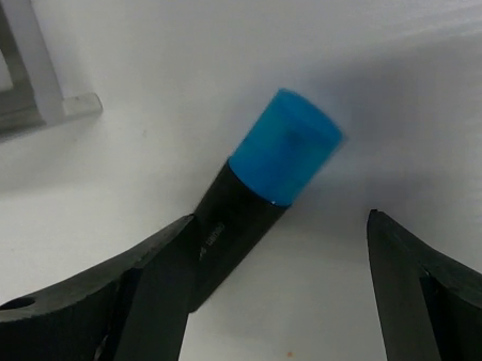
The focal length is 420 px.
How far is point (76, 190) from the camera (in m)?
0.188
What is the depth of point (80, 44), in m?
0.164
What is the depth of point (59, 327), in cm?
6.3
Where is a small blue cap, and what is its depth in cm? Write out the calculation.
Position in the image: (292, 138)
Opposite edges: (253, 191), (316, 107)
Apparent span = sqrt((316 - 253)**2 + (191 - 107)**2) = 105 px
True span ~ 3.5 cm
Distance = focal length * true span / apparent span = 420 * 3.5 / 105 = 14.0 cm
